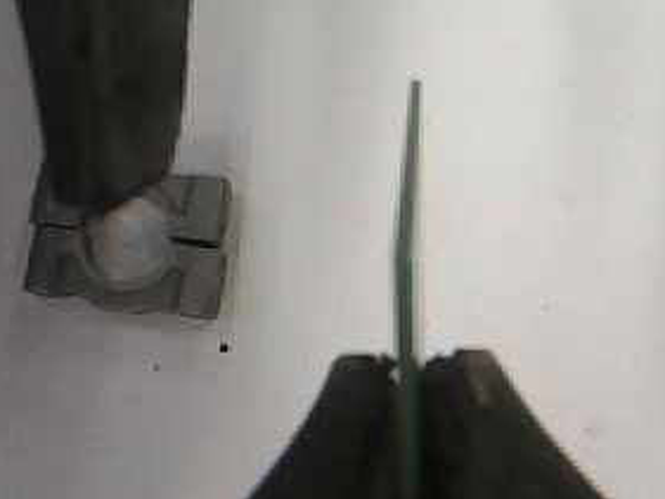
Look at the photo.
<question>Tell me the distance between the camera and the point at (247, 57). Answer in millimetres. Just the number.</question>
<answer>342</answer>
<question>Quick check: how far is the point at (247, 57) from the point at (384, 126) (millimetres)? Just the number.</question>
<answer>46</answer>
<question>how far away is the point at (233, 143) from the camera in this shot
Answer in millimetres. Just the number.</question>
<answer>338</answer>
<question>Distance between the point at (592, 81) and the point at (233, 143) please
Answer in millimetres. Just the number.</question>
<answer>107</answer>
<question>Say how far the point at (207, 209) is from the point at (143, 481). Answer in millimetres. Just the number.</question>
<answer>75</answer>
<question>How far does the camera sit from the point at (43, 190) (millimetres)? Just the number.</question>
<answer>324</answer>
